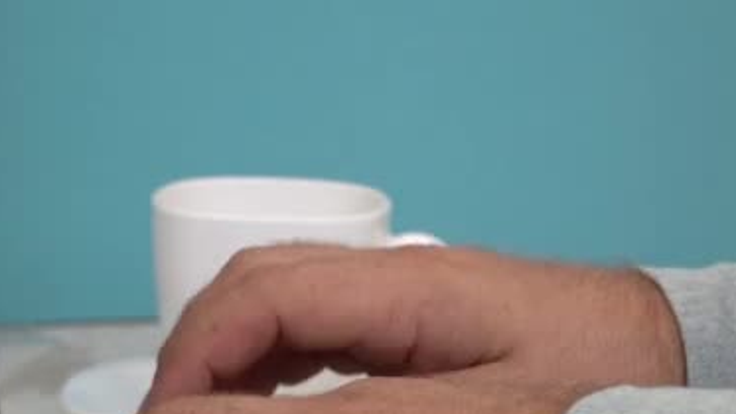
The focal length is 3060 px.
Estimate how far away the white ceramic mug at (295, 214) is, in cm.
128.7
